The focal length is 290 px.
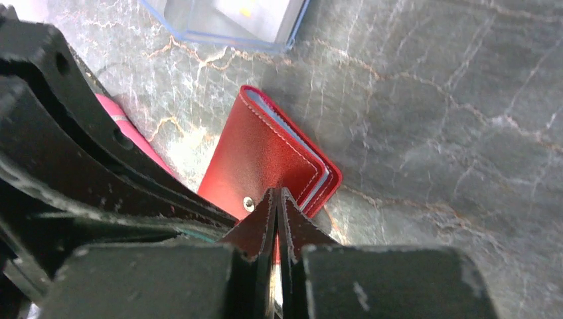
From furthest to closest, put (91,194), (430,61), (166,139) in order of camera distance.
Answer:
(166,139), (430,61), (91,194)

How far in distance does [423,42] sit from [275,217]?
0.287 ft

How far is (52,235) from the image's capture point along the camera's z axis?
0.097m

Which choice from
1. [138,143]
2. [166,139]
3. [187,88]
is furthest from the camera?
[138,143]

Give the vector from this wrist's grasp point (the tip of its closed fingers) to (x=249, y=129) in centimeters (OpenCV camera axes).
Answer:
(-1.6, -3.4, 0.9)

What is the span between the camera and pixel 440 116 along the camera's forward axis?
0.362 ft

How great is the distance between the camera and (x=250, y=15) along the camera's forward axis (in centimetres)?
15.0

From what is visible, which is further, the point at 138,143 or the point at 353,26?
the point at 138,143

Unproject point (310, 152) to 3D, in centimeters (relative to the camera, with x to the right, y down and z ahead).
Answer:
(1.5, -0.4, 14.1)

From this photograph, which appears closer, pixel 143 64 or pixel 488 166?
pixel 488 166

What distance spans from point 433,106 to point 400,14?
0.039 meters

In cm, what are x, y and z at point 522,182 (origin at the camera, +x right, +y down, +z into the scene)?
(8.2, 0.7, 9.6)

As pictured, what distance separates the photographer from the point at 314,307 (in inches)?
1.21

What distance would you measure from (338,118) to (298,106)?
0.086ft

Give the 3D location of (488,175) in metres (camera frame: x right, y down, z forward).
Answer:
(0.075, 0.005, 0.102)

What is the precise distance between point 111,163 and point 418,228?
0.124 metres

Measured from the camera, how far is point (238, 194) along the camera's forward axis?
0.175m

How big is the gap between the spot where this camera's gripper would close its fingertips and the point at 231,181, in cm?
4.0

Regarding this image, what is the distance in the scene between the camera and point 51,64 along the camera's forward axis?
0.260 ft

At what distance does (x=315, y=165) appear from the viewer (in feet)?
0.454

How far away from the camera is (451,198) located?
0.367ft

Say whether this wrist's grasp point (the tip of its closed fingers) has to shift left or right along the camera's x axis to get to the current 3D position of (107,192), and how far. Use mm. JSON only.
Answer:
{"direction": "left", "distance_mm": 54}

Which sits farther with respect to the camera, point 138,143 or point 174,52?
point 138,143

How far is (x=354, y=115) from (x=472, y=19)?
0.056 m

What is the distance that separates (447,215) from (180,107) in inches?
8.22

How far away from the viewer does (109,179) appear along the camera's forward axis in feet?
0.309

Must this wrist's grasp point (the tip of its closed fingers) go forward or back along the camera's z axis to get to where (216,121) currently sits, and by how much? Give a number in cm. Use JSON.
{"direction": "forward", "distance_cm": 6.0}
